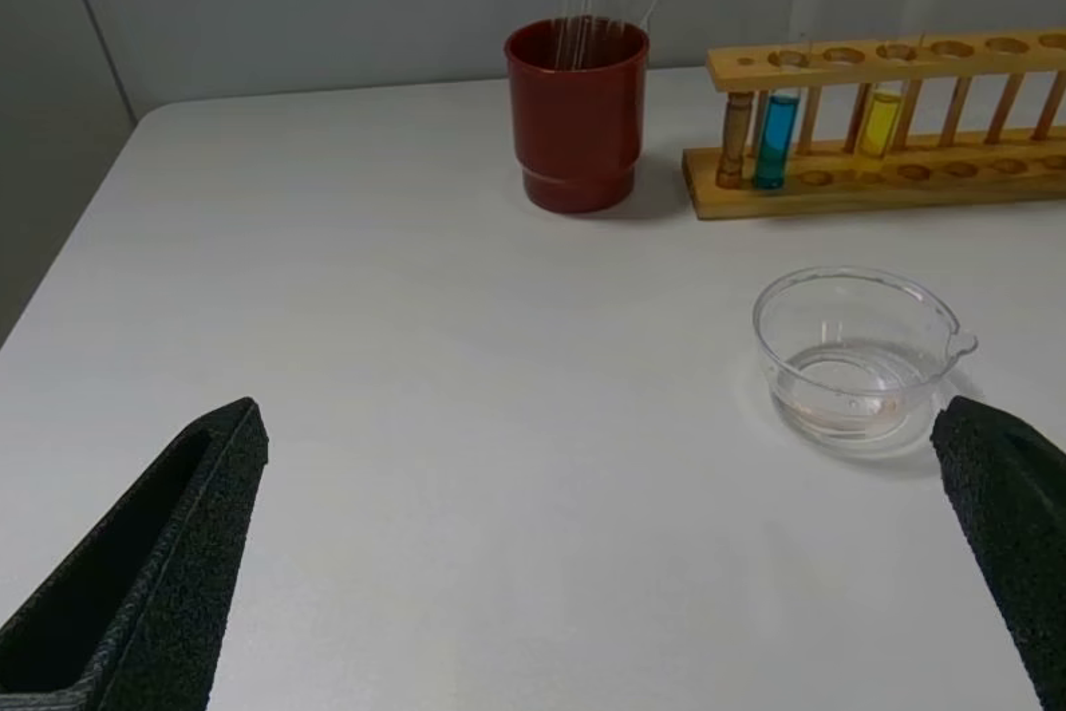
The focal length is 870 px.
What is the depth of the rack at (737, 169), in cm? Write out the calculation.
Physical size ~ 9.0 cm
Opposite edges: (1038, 32), (1048, 197)
Size in pixels = sqrt((1048 - 1038)**2 + (197 - 32)**2) = 165 px
Distance from the camera = focal length * physical size / size in pixels = 870 * 9.0 / 165 = 47.5 cm
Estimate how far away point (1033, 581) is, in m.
0.099
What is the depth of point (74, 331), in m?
0.463
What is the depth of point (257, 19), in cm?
63.8
